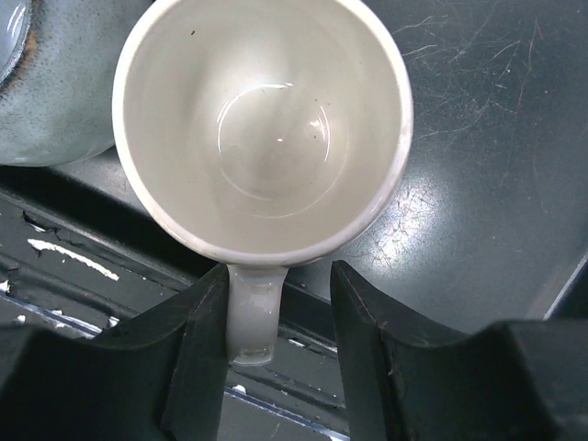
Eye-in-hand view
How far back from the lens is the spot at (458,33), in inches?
6.7
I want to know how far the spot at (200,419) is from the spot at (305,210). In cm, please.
7.9
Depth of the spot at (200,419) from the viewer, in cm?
8.6
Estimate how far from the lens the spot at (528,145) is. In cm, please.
17.9
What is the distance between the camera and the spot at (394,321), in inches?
3.3
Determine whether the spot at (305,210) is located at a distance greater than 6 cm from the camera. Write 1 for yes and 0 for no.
1
